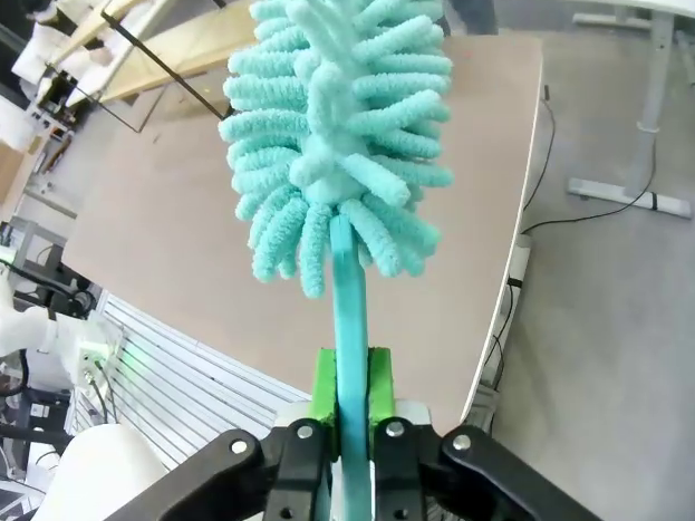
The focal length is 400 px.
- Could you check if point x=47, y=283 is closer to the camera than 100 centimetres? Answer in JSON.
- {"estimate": false}
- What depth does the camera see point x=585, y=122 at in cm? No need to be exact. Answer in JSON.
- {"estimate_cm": 128}
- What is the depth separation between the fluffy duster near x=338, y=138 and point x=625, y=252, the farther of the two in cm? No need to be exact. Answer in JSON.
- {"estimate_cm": 98}
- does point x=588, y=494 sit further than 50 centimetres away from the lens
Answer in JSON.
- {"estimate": true}
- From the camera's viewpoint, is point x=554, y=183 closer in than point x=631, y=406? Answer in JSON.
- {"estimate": false}
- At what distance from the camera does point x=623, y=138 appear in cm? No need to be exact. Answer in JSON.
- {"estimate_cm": 119}
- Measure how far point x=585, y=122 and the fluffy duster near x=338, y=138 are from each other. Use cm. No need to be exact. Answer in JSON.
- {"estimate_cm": 156}
